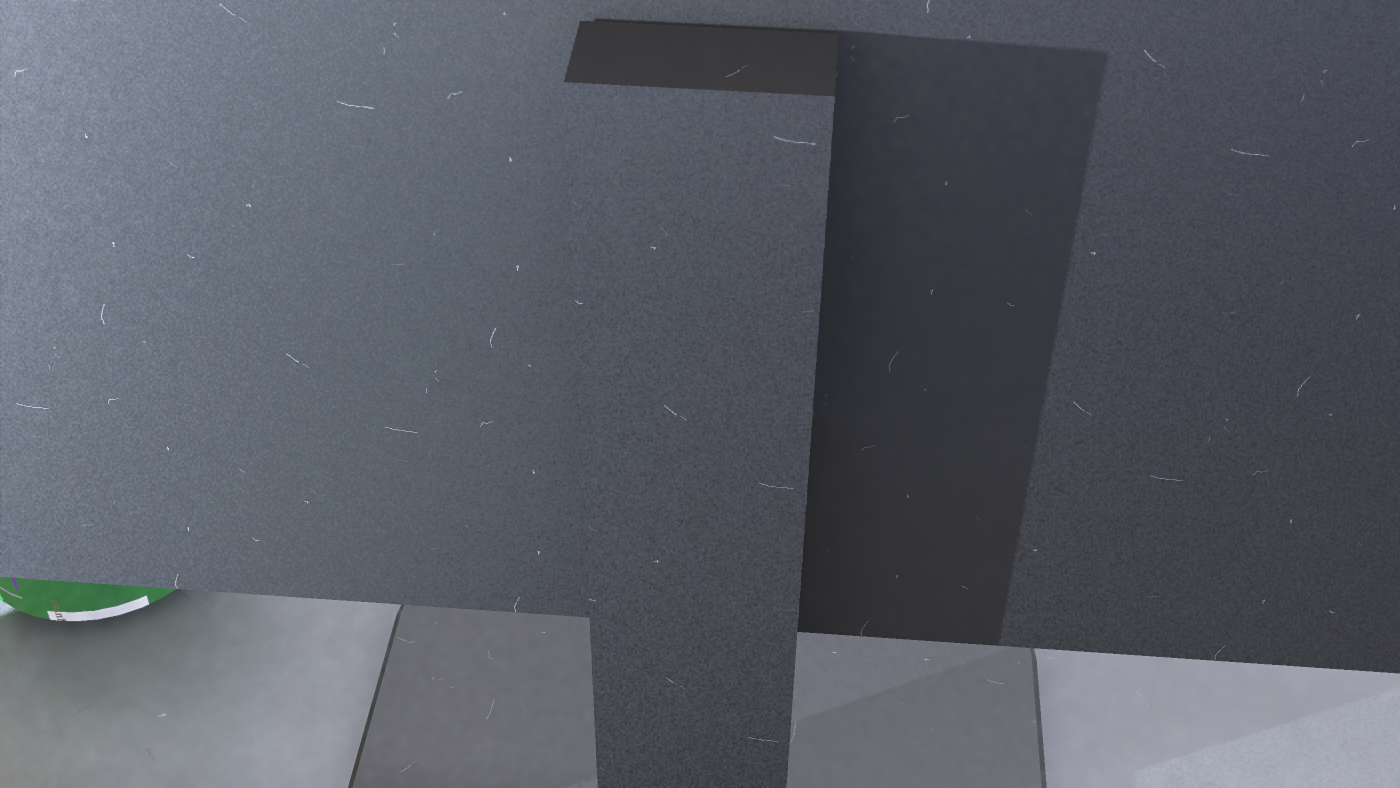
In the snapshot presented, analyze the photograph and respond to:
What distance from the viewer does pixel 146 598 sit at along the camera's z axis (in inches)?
24.08

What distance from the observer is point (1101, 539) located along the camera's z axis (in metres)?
0.467

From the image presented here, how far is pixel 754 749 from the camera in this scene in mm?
496

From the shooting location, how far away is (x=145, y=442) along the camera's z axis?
0.473m

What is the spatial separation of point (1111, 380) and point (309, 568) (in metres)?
0.230

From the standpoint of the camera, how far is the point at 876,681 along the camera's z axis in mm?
586

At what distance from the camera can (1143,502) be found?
0.457m

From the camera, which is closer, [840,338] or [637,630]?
[840,338]

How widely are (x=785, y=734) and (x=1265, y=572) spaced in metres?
0.137

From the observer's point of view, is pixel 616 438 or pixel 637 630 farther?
pixel 637 630

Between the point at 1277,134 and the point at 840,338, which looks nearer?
the point at 1277,134

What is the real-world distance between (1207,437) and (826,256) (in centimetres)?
11.0

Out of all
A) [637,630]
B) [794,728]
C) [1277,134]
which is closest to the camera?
[1277,134]

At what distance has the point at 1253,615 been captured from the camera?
48.2cm

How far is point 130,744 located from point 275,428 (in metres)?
0.170

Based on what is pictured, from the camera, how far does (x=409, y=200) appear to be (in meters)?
0.413

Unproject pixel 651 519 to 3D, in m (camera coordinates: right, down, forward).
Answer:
(-0.012, 0.031, 0.439)

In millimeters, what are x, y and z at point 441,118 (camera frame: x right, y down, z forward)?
(-58, -62, 397)

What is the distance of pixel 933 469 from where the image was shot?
0.456 metres

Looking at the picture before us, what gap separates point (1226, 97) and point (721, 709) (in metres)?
0.215

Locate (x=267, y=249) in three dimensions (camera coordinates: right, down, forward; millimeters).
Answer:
(-105, -35, 426)

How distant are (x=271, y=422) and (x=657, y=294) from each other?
13.0 centimetres

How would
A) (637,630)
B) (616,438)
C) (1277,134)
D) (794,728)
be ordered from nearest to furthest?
(1277,134) → (616,438) → (637,630) → (794,728)
